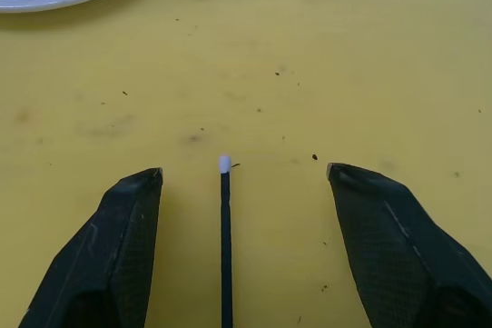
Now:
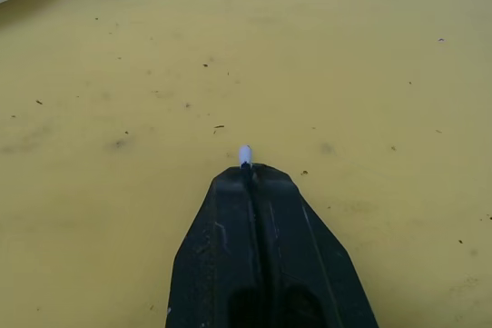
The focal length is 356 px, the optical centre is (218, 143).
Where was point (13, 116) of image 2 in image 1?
[101, 103]
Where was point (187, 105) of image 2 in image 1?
[258, 109]
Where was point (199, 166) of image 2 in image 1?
[267, 168]
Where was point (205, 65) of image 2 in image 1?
[277, 74]
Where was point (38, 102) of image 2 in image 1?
[124, 93]
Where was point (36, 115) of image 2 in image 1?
[121, 104]
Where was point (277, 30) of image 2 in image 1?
[347, 45]
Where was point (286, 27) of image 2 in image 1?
[356, 43]
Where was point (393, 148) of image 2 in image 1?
[457, 174]
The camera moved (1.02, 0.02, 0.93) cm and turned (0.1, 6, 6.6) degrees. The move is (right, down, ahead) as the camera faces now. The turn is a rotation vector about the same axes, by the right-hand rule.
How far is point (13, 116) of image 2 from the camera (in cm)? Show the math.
Match in image 1: (101, 103)
Lens distortion: small
Without the rotation = (101, 103) rotated by (-0.1, -6, -6.6) degrees = (54, 118)
Shift in x = 54 - 13 = 41 px
Pixels from centre = 54 - 218 = -164 px
Depth = (focal length * move right - pixels from centre * move ahead) / shift = (356 * 1.02 - (-164) * 0.93) / 41 = (363.12 - (-152.52)) / 41 = 515.64 / 41 = 12.6 cm
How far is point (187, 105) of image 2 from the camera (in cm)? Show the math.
Match in image 1: (258, 109)
Lens distortion: small
Without the rotation = (258, 109) rotated by (-0.1, -6, -6.6) degrees = (217, 108)
Shift in x = 217 - 187 = 30 px
Pixels from centre = 217 - 218 = -1 px
Depth = (focal length * move right - pixels from centre * move ahead) / shift = (356 * 1.02 - (-1) * 0.93) / 30 = (363.12 - (-0.93)) / 30 = 364.05 / 30 = 12.1 cm
